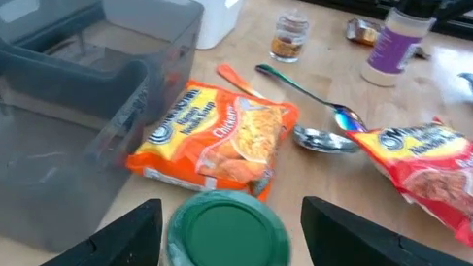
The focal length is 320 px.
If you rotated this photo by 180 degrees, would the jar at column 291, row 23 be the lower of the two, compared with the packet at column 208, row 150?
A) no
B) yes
B
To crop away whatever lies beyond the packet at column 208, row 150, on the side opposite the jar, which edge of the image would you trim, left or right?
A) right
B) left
B
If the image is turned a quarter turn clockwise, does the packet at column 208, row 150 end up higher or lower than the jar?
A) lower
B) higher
B
